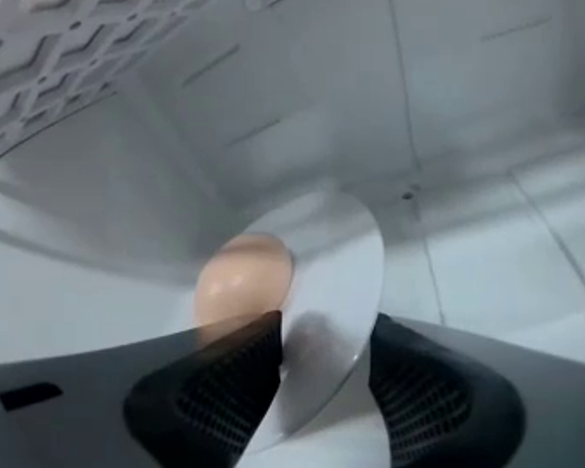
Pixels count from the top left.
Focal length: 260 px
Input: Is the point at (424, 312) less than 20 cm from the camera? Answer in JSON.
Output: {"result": true}
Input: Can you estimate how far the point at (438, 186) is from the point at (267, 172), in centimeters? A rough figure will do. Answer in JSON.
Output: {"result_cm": 14}
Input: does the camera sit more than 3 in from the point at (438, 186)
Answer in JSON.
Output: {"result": true}
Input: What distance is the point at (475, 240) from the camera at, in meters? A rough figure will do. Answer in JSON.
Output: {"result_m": 0.12}
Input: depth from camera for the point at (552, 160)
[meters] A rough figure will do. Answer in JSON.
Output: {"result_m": 0.11}
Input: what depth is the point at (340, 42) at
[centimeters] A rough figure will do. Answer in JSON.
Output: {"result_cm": 13}
